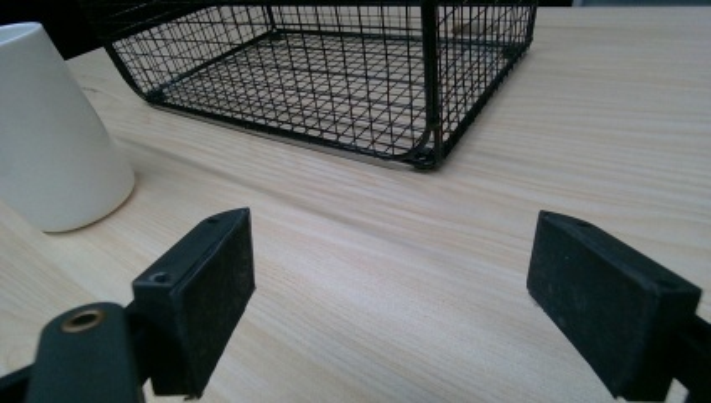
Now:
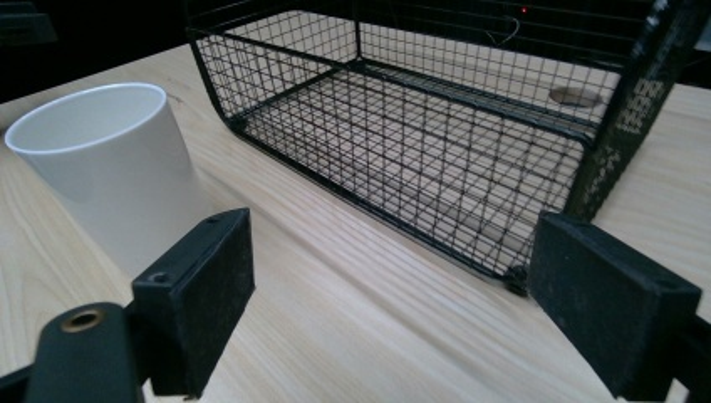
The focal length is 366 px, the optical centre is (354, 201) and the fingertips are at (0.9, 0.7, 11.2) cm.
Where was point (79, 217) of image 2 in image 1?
out of view
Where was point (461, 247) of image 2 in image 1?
[366, 144]
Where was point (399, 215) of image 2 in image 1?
[308, 133]
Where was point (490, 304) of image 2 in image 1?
[396, 184]
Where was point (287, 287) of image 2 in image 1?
[206, 209]
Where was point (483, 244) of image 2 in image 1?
[387, 140]
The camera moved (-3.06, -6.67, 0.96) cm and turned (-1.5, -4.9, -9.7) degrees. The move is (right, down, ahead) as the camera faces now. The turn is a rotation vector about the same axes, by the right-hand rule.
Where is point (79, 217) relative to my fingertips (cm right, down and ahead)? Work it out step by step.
In image 1: out of view, so can't triangulate
Depth by eye ≈ 18.5 cm
Right of the camera ≈ -14.1 cm
Down from the camera ≈ 0.8 cm
Offset = (right, down, depth) - fingertips = (-14.1, 0.8, 18.5) - (0.9, 0.7, 11.2) = (-15.0, 0.1, 7.3) cm
If I closed now, would that point be between the fingertips? no
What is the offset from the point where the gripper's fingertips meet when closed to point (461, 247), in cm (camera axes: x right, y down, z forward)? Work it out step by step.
In image 1: (366, 144)
Lens distortion: small
With the camera's turn undone = (366, 144) rotated by (1.5, 4.9, 9.7) degrees = (408, 139)
Parallax in y = 139 - 247 = -108 px
Pixels from centre = 139 - 201 = -62 px
Depth = (focal length * move down - pixels from centre * move ahead) / parallax = (366 * (-6.67) - (-62) * 0.96) / (-108) = (-2441.22 - (-59.52)) / (-108) = -2381.7 / (-108) = 22.1 cm
Right of the camera = (x - centre x) * depth / focal length = (461 - 354) * 22.1 / 366 = 6.5 cm
Down from the camera = (y - centre y) * depth / focal length = (247 - 201) * 22.1 / 366 = 2.8 cm
Offset = (right, down, depth) - fingertips = (6.5, 2.8, 22.1) - (0.9, 0.7, 11.2) = (5.6, 2.1, 10.9) cm
If I closed now, would that point be between the fingertips? no
